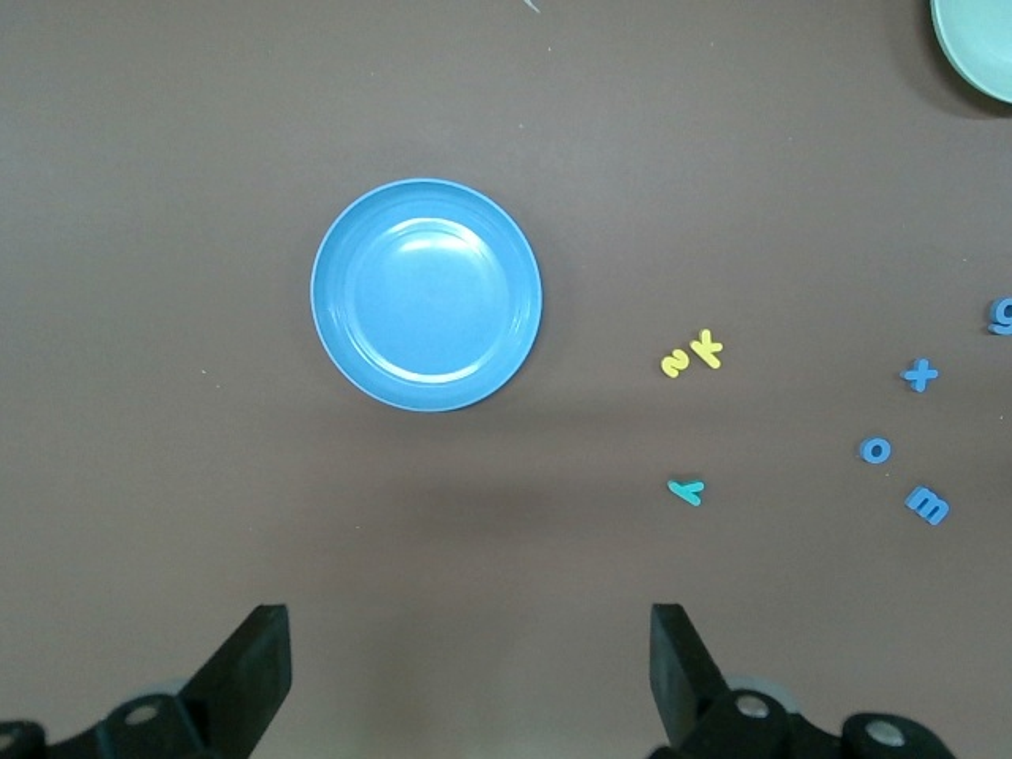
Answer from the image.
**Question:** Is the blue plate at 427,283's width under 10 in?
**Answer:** yes

